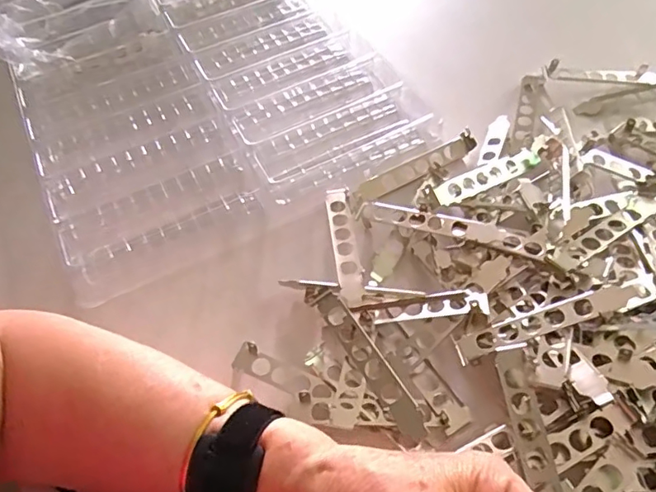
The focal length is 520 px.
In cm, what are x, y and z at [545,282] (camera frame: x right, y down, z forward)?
(15.7, 2.6, 37.2)

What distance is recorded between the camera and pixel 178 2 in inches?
23.68

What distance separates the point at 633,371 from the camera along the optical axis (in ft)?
1.033

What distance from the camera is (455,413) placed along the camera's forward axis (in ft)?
1.106

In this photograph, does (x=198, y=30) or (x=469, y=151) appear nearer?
(x=469, y=151)

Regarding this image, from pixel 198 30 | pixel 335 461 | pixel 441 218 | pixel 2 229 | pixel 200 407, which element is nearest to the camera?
pixel 335 461

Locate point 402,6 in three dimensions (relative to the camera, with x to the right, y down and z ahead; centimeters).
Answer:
(14.5, -46.7, 101.6)

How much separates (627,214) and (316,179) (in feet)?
0.829

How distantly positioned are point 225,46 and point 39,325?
364 mm

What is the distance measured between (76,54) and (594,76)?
1.731 feet

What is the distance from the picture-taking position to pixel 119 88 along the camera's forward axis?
0.548m

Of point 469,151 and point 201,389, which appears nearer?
point 201,389

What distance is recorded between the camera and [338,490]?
24.0cm

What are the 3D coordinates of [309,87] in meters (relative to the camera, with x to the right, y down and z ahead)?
(-0.019, -0.159, 0.526)

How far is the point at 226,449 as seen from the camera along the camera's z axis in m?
0.266

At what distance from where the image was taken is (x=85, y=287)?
1.378 feet

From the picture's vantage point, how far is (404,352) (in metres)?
0.366

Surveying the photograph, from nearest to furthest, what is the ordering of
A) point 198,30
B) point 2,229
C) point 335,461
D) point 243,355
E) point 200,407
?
1. point 335,461
2. point 200,407
3. point 243,355
4. point 2,229
5. point 198,30

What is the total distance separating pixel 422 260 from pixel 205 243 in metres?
0.180

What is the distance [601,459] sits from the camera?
11.67 inches

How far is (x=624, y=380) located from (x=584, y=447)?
47 mm

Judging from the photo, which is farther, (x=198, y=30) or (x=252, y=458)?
(x=198, y=30)

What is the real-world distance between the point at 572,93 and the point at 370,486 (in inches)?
16.97
